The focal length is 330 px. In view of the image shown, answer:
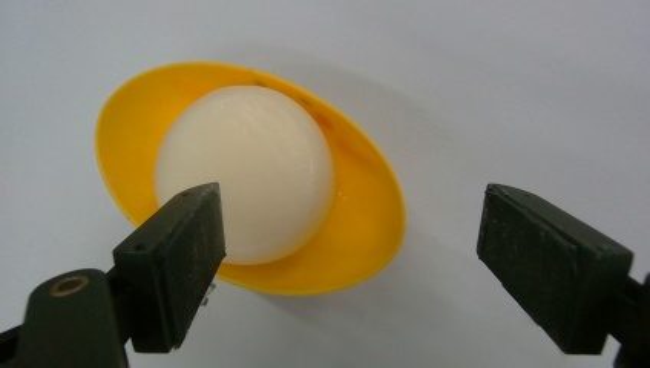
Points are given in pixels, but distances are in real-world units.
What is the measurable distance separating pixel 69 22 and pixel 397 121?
223 mm

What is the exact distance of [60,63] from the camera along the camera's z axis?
0.214 m

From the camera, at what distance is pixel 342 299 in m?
0.162

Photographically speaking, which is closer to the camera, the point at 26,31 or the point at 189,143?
the point at 189,143

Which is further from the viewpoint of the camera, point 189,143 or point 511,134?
point 511,134

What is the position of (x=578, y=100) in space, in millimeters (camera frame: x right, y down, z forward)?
(120, -39, 157)

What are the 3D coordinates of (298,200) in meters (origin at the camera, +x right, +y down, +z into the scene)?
(-0.009, 0.006, 0.112)

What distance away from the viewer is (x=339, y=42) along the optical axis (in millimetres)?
181

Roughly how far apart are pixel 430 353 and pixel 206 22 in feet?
0.710

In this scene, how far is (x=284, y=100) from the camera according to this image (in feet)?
0.390

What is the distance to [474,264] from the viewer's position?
15.4 centimetres

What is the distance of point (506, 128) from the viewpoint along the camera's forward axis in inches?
6.32

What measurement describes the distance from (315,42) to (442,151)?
9.1cm

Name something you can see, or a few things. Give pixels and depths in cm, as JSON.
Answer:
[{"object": "yellow bowl", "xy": [361, 230], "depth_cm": 13.2}, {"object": "white egg", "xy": [246, 174], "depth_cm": 11.3}]

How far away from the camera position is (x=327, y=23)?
0.184 meters

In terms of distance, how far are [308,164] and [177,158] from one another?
47 millimetres

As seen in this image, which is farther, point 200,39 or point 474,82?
point 200,39

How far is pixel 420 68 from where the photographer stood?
0.172m
